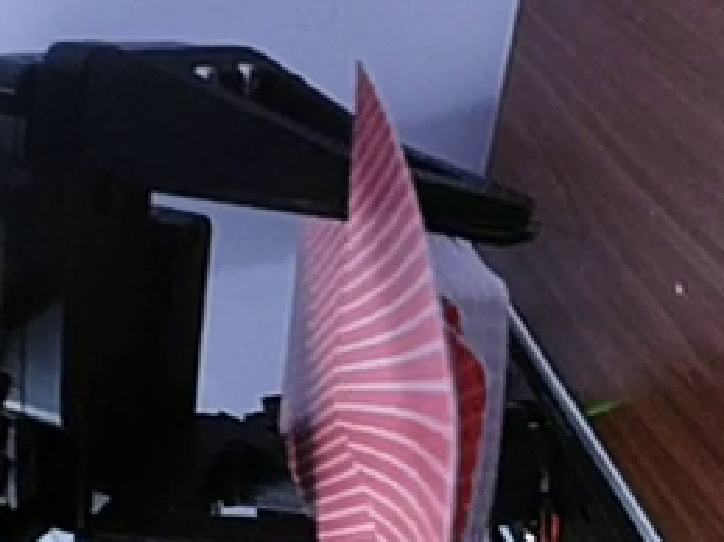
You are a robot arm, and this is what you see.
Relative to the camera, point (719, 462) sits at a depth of 13.8 inches.
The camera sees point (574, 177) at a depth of 18.1 inches.
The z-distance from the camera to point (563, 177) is 18.4 inches.
